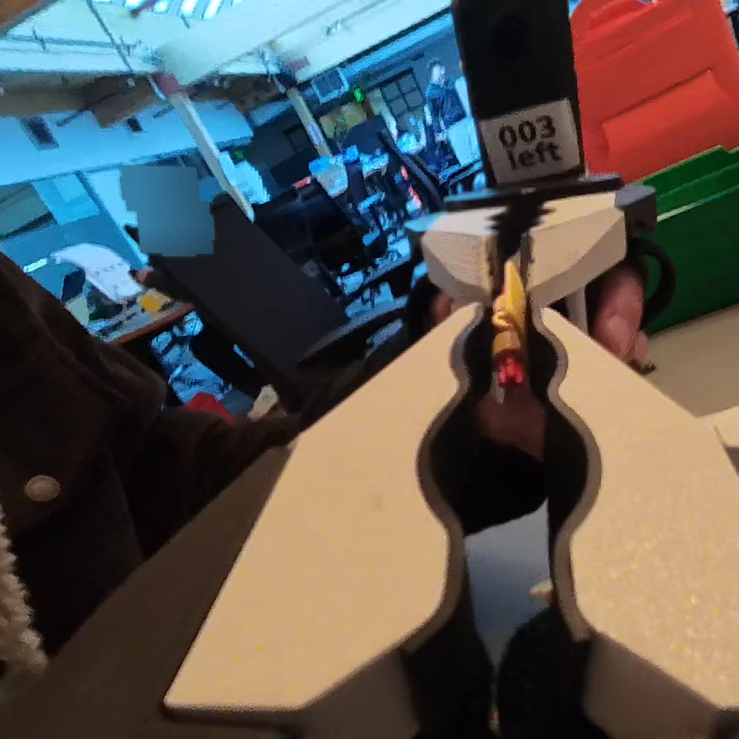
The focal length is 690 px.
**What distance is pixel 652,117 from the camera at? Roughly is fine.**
1.02 meters

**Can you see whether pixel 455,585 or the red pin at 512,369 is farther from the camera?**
the red pin at 512,369

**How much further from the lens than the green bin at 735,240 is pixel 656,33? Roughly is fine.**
0.44 meters

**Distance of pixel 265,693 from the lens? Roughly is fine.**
0.07 meters

